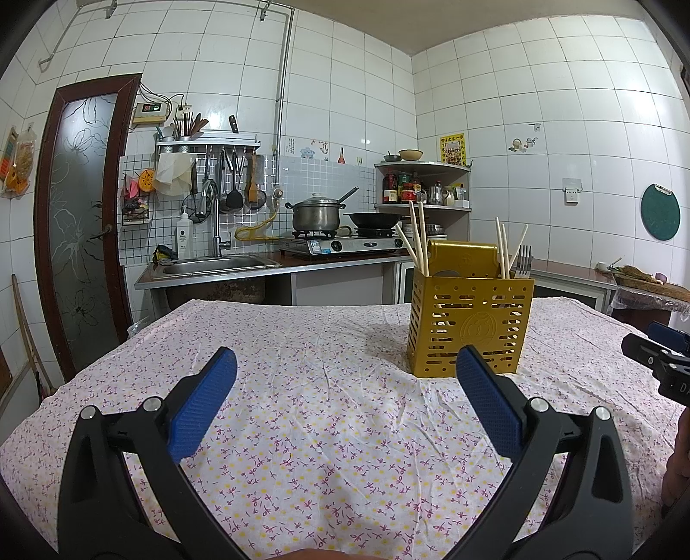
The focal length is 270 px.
Input: does the camera sit more than 2 feet from pixel <528, 310>
[a] No [b] Yes
Output: a
Input: please estimate depth for pixel <440, 147>
[a] 7 feet [b] 11 feet
Output: a
Input: Is the camera more than 8 feet away from pixel <249, 172>?
[a] Yes [b] No
Output: b
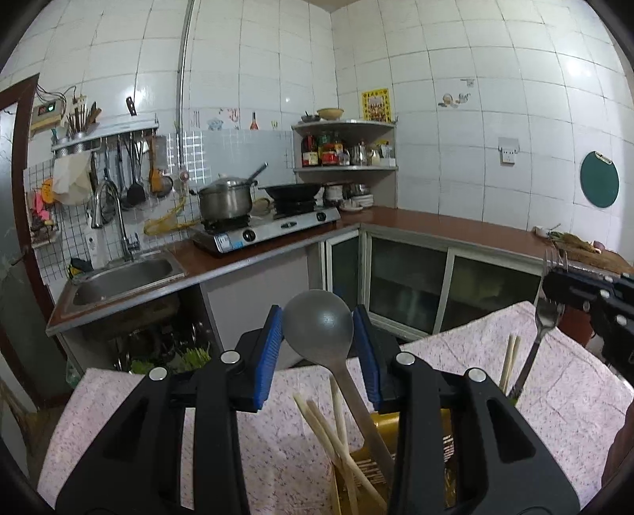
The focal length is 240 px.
Input: does the camera sit more than 4.1 feet from pixel <176, 272>
[a] Yes [b] No
Output: b
Input: please estimate depth for pixel <115, 226>
[a] 3 feet [b] 6 feet
Output: a
Input: Is the camera more than 2 feet away from pixel <388, 107>?
[a] No [b] Yes
Output: b
